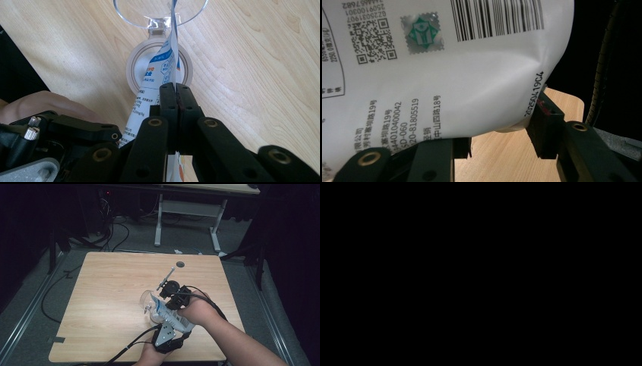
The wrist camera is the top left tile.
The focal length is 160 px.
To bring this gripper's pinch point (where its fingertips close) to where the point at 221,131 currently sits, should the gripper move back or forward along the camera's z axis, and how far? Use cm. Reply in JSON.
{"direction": "back", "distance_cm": 4.4}

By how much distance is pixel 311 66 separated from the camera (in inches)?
12.11

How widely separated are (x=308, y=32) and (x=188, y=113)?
0.367 meters

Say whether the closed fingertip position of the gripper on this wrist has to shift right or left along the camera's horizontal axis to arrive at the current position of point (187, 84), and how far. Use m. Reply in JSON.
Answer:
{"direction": "right", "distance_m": 0.024}

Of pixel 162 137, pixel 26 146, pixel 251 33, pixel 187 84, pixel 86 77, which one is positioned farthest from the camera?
pixel 251 33

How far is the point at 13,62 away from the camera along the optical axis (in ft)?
0.996

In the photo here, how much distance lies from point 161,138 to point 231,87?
26.7cm

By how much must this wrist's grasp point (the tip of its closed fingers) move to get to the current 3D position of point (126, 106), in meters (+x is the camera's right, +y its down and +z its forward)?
(-0.064, 0.019, 0.168)

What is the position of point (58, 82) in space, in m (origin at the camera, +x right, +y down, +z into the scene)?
(-0.168, -0.014, 0.271)

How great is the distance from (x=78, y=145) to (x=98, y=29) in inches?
8.31

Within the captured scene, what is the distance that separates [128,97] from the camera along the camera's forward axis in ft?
0.921

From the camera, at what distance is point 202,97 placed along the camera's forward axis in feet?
0.955

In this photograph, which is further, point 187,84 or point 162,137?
point 187,84

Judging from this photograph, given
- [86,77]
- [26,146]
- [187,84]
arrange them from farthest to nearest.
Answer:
[86,77] > [187,84] > [26,146]

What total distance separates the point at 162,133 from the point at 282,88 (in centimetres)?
32.9

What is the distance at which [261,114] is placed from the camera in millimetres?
300

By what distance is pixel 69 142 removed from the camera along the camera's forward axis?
0.420 ft

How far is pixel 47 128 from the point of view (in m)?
0.121

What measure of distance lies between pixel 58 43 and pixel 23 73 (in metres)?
0.104

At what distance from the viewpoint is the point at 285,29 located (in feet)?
0.992

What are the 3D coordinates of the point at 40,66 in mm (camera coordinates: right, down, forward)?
(-197, -40, 269)

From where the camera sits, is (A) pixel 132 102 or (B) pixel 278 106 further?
(B) pixel 278 106

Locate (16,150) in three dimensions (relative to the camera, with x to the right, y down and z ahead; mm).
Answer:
(-82, 34, 93)

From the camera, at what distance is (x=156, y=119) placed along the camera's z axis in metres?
0.077

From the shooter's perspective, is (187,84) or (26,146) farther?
(187,84)

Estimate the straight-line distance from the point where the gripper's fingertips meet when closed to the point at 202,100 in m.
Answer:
0.191

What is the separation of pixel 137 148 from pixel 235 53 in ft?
0.956
